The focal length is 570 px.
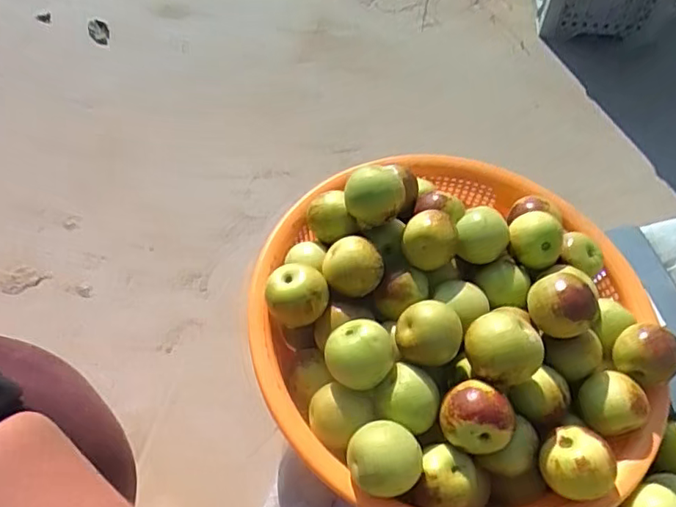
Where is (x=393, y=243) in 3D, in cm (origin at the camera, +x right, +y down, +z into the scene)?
(3.7, -0.6, 38.2)

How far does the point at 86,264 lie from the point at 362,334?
0.822 meters

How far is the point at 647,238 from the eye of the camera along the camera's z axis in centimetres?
47.8

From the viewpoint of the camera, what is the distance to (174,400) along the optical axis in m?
0.852

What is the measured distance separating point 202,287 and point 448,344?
0.710 metres

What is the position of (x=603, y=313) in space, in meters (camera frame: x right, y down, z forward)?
(0.174, 0.039, 0.382)

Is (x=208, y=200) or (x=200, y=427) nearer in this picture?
(x=200, y=427)

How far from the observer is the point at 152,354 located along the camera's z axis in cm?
88.4

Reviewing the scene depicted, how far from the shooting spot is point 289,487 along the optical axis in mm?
365

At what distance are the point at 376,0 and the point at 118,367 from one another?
3.993ft

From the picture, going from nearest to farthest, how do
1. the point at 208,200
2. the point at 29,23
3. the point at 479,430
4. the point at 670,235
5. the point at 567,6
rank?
the point at 479,430
the point at 670,235
the point at 208,200
the point at 567,6
the point at 29,23

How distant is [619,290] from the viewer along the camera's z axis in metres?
0.423

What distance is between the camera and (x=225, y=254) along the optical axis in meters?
1.068

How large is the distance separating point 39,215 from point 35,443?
3.168 ft

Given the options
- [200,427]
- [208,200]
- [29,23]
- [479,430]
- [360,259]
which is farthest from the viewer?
[29,23]

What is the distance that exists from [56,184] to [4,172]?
137mm

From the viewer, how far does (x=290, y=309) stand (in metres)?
0.345

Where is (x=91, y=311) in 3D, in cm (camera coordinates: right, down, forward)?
(-41.5, 9.8, 93.8)

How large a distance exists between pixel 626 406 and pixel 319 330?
0.185 m

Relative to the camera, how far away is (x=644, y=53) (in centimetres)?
145.5

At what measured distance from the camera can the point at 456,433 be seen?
1.012 ft

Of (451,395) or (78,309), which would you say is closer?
(451,395)

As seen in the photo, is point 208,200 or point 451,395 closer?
point 451,395
